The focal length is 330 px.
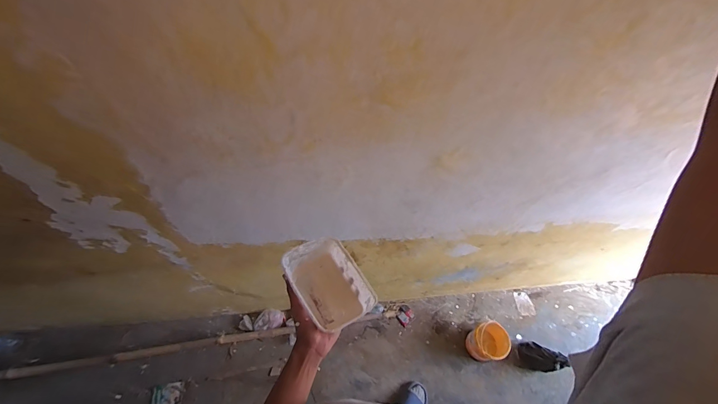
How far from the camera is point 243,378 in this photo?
144.5 cm

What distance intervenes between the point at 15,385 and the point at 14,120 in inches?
53.77

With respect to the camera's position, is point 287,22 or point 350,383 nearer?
point 287,22

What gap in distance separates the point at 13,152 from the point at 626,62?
3.498 ft

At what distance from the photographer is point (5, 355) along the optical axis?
1326mm

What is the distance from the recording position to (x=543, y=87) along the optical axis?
1.961 feet

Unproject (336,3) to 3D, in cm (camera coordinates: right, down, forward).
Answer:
(-3.0, -26.2, 43.1)

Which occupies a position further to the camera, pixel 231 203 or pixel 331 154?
pixel 231 203

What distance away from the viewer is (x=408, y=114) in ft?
2.01

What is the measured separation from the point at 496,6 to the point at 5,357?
2056 millimetres

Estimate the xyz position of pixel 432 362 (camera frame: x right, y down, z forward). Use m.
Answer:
(0.350, 0.763, 1.547)

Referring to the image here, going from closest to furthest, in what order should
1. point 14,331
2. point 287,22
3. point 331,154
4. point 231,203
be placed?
point 287,22, point 331,154, point 231,203, point 14,331

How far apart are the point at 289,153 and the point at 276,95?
15.4cm

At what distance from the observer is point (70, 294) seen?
130.4 cm

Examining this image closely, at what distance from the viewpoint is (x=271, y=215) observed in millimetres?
865

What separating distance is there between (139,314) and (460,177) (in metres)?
1.44

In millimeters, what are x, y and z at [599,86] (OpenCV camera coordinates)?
(454, -217, 616)

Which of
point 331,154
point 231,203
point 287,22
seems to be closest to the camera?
point 287,22

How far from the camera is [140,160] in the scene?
0.63m

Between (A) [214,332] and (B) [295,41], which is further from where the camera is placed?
(A) [214,332]

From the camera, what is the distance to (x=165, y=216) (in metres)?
0.79

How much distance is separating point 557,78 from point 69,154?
2.919 feet

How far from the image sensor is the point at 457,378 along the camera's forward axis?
5.021 feet
